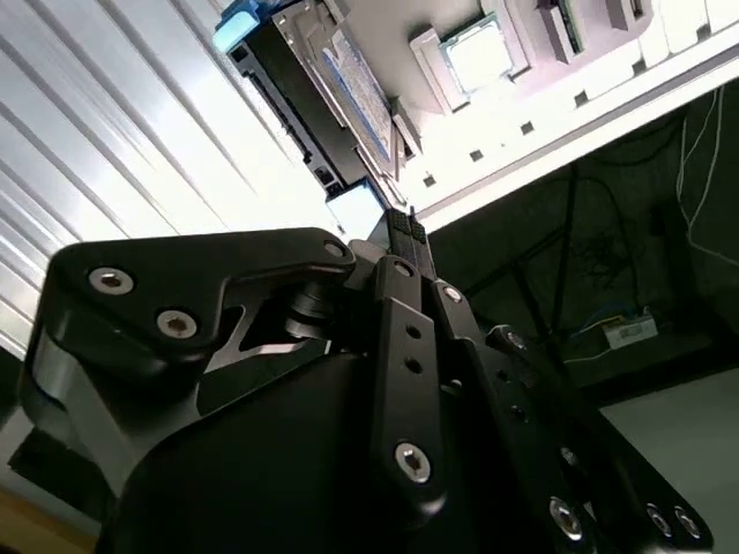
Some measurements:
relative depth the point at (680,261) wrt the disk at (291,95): 46 in
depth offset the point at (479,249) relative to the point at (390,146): 43 in
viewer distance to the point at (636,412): 62 in
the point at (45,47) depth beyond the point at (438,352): 8 in
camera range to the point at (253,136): 13 in
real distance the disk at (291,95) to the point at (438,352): 5 in
